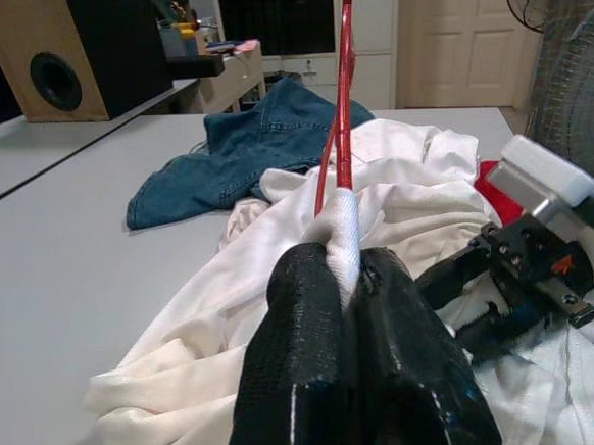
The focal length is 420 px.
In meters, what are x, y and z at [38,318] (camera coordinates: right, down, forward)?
(-0.230, 0.086, 0.367)

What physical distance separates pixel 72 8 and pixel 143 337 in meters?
0.756

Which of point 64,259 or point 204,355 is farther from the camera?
point 64,259

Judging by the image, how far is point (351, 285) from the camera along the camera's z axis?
0.077m

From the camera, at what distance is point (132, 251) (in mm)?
443

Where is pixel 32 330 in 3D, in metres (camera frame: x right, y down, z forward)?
(-0.229, 0.093, 0.356)

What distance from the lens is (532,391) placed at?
0.219m

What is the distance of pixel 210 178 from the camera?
541 millimetres

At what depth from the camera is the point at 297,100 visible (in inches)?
23.11

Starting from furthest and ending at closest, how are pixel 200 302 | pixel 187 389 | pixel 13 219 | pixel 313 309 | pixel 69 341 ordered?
pixel 13 219
pixel 69 341
pixel 200 302
pixel 187 389
pixel 313 309

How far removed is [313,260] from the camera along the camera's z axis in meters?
0.080

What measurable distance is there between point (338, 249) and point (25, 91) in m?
1.019

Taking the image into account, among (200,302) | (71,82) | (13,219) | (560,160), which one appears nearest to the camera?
(560,160)

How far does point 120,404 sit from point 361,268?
18.0 centimetres

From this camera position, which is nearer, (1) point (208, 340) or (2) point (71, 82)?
(1) point (208, 340)

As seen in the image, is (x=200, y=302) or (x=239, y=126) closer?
(x=200, y=302)

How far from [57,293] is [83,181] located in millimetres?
275

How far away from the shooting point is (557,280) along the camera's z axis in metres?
0.208

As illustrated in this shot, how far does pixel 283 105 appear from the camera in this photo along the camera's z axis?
0.587 metres

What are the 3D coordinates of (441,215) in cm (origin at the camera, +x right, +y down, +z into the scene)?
(10.2, -0.5, 28.8)

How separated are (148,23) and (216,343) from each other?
3.036ft

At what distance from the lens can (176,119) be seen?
2.711 ft

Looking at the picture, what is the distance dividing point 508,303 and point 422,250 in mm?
68
